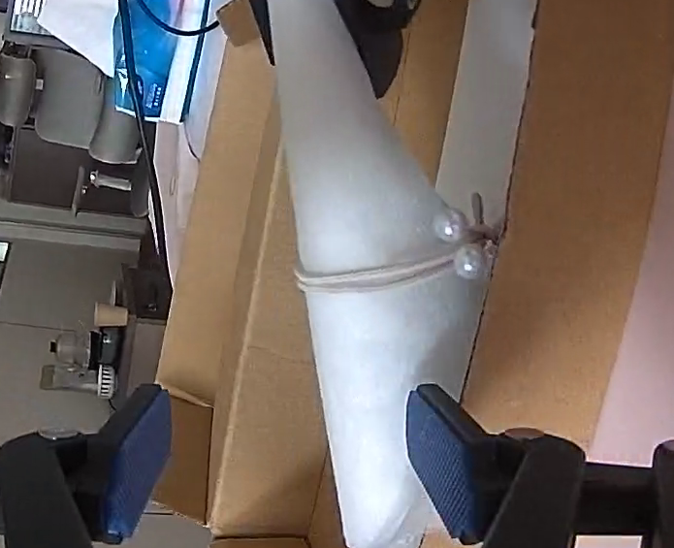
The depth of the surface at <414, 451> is 13.6 centimeters.
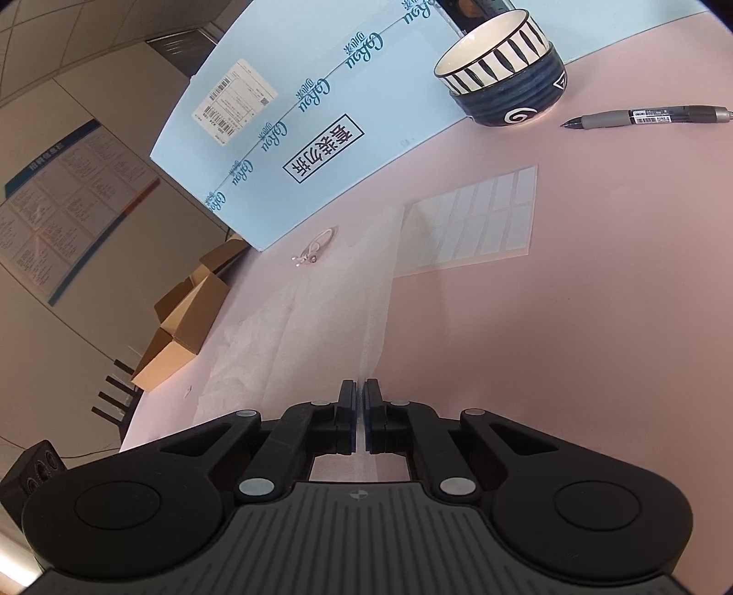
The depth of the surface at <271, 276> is 46.2 centimeters.
